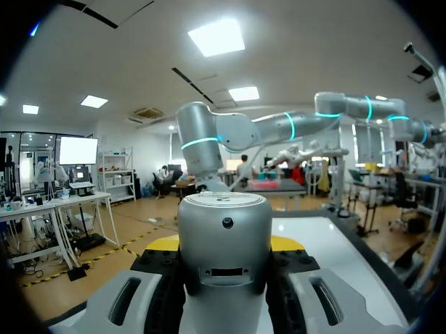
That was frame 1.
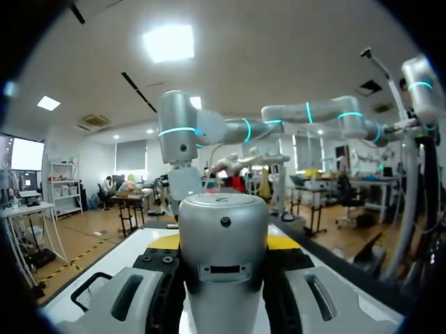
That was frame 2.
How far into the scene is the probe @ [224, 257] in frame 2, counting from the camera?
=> 0.06 metres.
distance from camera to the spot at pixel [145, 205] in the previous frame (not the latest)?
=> 3.72 metres.
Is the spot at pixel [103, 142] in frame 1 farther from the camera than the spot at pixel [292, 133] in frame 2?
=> Nope.
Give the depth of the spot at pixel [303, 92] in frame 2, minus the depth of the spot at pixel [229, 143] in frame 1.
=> 2.05 metres.
